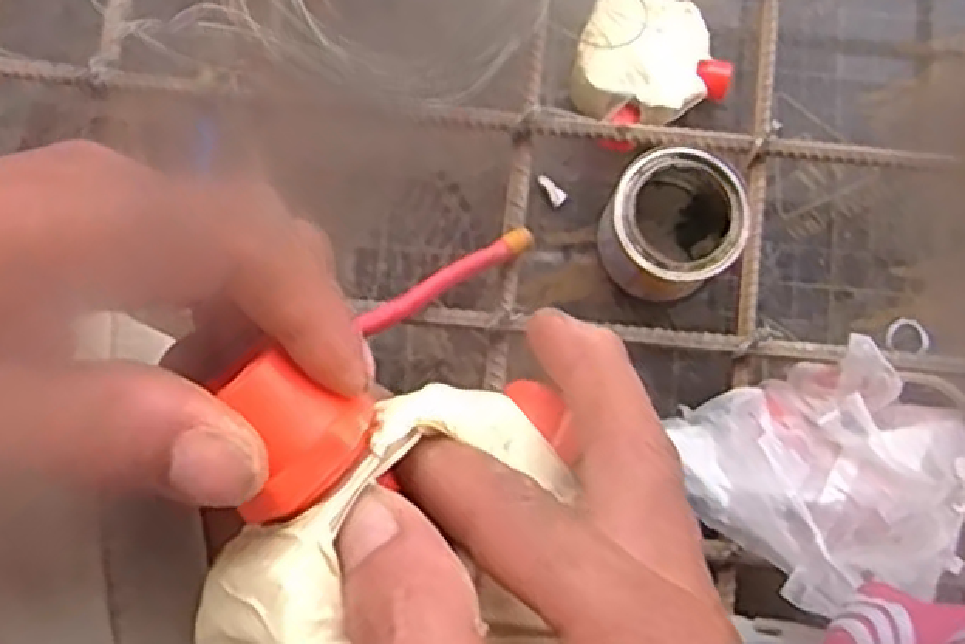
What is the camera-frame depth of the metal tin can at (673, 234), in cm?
61.7
